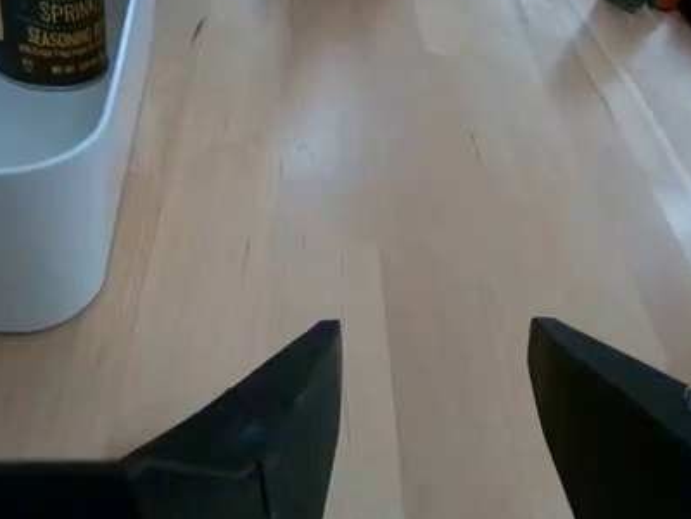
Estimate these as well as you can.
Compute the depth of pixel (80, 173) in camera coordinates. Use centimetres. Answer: 14.7 cm
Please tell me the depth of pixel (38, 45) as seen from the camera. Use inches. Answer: 9.4 in
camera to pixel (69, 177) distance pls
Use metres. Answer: 0.145 m
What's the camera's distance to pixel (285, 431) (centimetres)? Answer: 6.8 cm
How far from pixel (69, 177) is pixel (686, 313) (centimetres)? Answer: 28.6 cm
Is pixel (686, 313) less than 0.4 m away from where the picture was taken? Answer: Yes
